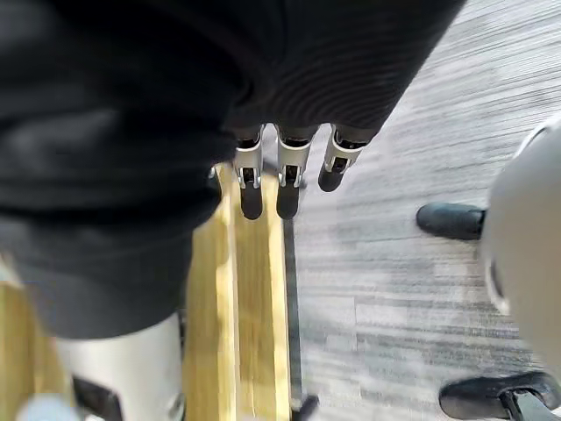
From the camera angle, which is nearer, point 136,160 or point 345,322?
point 136,160

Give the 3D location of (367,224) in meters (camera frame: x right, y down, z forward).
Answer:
(0.200, 0.006, 0.557)

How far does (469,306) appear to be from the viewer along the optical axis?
0.464 m

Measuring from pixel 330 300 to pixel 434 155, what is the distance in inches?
14.26

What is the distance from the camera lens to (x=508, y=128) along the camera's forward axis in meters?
0.443

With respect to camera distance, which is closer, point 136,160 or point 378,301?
point 136,160

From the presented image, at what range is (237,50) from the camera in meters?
0.049

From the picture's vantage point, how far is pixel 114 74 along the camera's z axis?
0.039 metres

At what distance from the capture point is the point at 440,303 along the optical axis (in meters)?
0.487

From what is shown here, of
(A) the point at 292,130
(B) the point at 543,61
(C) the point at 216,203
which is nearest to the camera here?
(C) the point at 216,203

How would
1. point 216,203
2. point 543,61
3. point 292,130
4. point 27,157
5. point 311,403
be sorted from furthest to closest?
point 311,403 → point 543,61 → point 292,130 → point 216,203 → point 27,157

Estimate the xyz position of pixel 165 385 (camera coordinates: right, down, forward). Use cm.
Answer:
(-2.5, 3.7, 6.0)

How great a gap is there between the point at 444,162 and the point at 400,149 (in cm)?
8.4

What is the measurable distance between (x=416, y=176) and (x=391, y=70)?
1.702 ft

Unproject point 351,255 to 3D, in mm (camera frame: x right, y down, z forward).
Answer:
(169, 73, 572)

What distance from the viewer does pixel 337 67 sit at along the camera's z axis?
0.061 metres

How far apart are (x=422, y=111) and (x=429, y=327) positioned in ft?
1.361

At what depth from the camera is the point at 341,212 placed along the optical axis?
587mm

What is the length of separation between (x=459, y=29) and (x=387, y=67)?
633 millimetres

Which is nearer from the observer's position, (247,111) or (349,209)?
(247,111)

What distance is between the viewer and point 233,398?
0.394 meters

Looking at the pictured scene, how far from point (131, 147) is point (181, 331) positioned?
0.156ft

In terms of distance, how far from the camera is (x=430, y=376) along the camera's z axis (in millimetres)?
490
